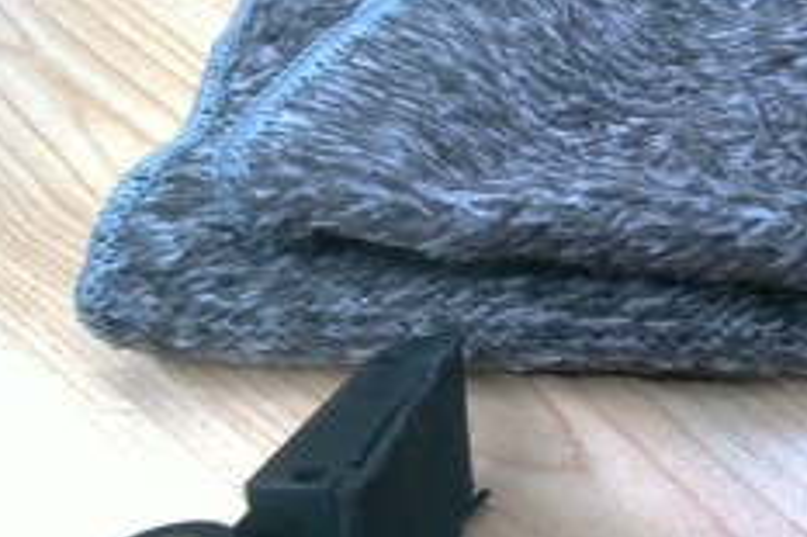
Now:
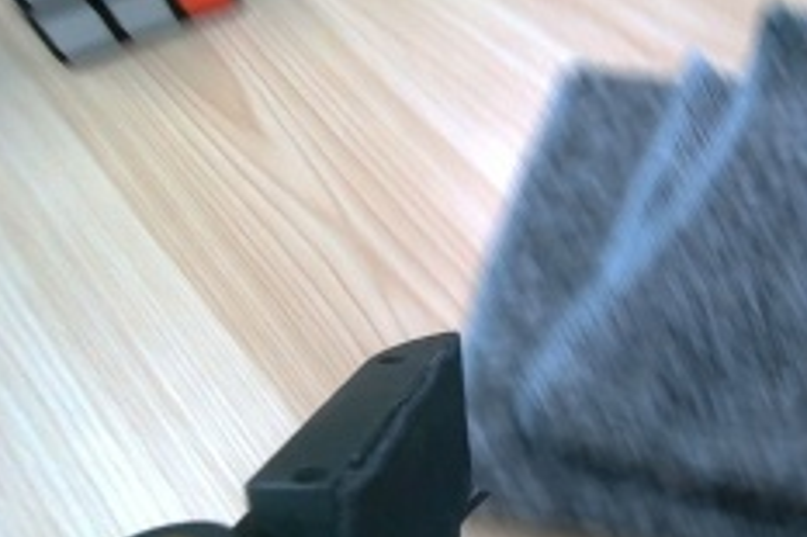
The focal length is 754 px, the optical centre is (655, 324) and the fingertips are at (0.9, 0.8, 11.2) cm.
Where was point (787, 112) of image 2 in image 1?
out of view
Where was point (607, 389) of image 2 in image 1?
[337, 149]
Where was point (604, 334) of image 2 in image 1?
[338, 87]
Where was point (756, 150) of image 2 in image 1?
out of view
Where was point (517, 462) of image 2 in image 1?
[230, 272]
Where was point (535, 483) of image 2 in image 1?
[259, 298]
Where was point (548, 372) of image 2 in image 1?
[253, 136]
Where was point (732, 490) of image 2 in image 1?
[528, 256]
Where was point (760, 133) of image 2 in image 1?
out of view
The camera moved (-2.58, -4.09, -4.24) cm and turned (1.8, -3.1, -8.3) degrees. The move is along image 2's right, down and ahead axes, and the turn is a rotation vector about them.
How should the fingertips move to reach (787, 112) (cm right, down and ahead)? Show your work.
In image 1: out of view, so can't triangulate
Estimated depth ≈ 20.0 cm
Right of the camera = (x − centre x) × depth / focal length = (787 − 655) × 20.0 / 754 = 3.5 cm
Down from the camera = (y − centre y) × depth / focal length = (112 − 324) × 20.0 / 754 = -5.6 cm
Offset = (right, down, depth) − fingertips = (3.5, -5.6, 20.0) − (0.9, 0.8, 11.2) = (2.6, -6.4, 8.8) cm
If I closed now, would that point be between the fingertips? no
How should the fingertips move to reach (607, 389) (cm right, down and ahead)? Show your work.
In image 1: (337, 149)
Lens distortion: small
Without the rotation = (337, 149) rotated by (-1.8, 3.1, 8.3) degrees = (412, 137)
Parallax in y = 137 − 389 = -252 px
Pixels from centre = 137 − 324 = -187 px
Depth = (focal length × move down − pixels from centre × move ahead) / parallax = (754 × (-4.09) − (-187) × (-4.24)) / (-252) = (-3083.86 − 792.88) / (-252) = -3876.74 / (-252) = 15.4 cm
Right of the camera = (x − centre x) × depth / focal length = (607 − 655) × 15.4 / 754 = -1.0 cm
Down from the camera = (y − centre y) × depth / focal length = (389 − 324) × 15.4 / 754 = 1.3 cm
Offset = (right, down, depth) − fingertips = (-1.0, 1.3, 15.4) − (0.9, 0.8, 11.2) = (-1.9, 0.5, 4.2) cm
If I closed now, would that point be between the fingertips? no
